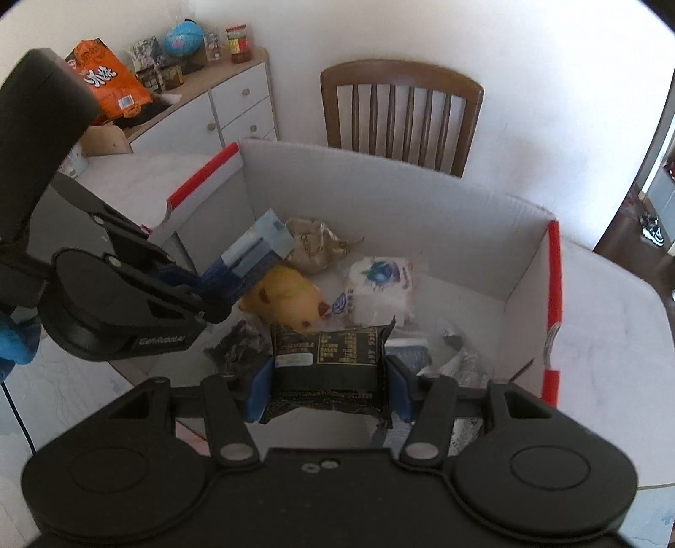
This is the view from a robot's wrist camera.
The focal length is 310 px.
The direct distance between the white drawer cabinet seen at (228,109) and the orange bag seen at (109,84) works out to 38.4 cm.
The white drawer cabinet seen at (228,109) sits 75.6 cm from the camera.
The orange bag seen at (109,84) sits 42.0 cm from the camera.
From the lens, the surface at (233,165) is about 25.7 cm away.
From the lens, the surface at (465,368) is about 18.0 cm away.
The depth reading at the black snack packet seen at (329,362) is 12.6 cm.
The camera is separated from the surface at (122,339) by 9.6 cm.
